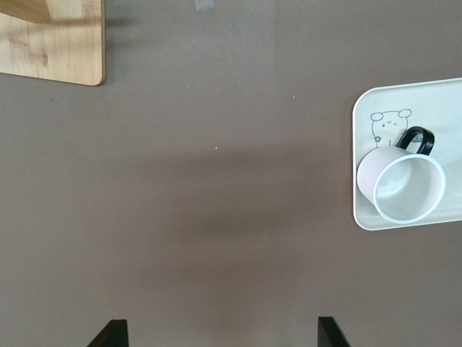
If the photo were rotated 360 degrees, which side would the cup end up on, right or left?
right

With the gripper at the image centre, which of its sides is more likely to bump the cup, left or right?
right

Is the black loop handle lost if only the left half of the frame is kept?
yes

